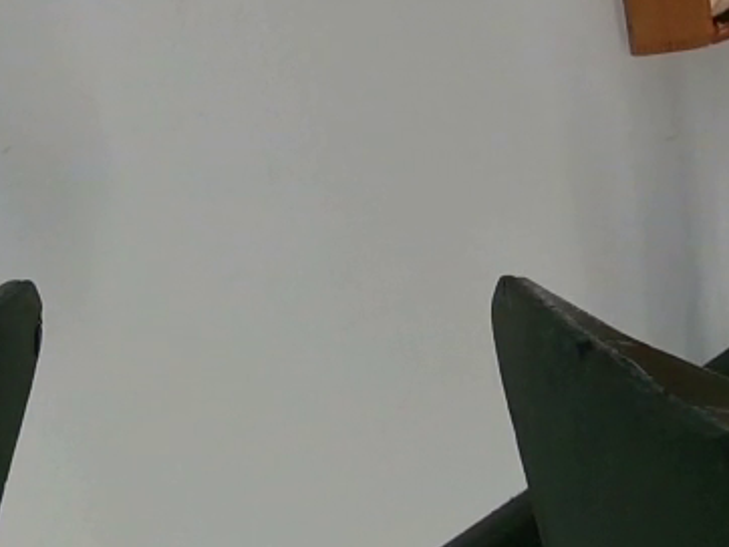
Quick one: the spot at pixel (272, 212) or the spot at pixel (61, 535), which is farther out from the camera? Use a full sentence.
Between the spot at pixel (272, 212) and the spot at pixel (61, 535), the one that lies farther from the camera is the spot at pixel (272, 212).
Quick one: the spot at pixel (697, 123) or the spot at pixel (343, 111), which is farther out from the camera? Use a full sentence.
Between the spot at pixel (697, 123) and the spot at pixel (343, 111), the one that lies farther from the camera is the spot at pixel (697, 123).
Quick one: the spot at pixel (107, 431) or the spot at pixel (522, 175), which is farther out from the camera? Use a full sentence.
Between the spot at pixel (107, 431) and the spot at pixel (522, 175), the one that lies farther from the camera is the spot at pixel (522, 175).
